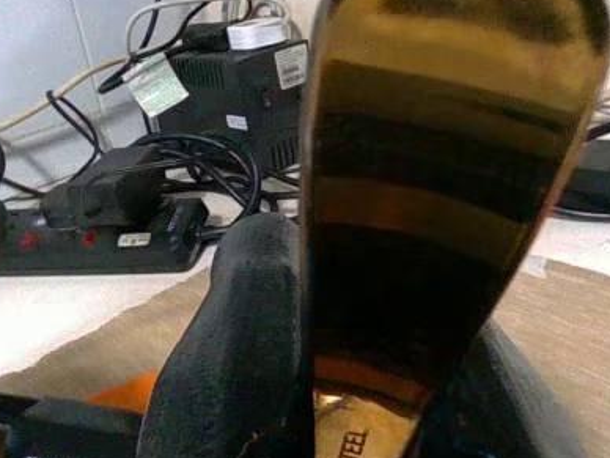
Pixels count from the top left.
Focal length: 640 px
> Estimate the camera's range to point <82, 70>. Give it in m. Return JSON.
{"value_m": 0.652}
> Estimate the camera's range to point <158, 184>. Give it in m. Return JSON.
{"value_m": 0.448}
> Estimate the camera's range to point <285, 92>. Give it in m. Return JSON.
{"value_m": 0.550}
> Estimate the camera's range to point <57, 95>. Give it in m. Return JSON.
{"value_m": 0.592}
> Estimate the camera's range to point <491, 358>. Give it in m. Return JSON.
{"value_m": 0.067}
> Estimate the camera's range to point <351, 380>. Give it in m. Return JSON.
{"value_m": 0.069}
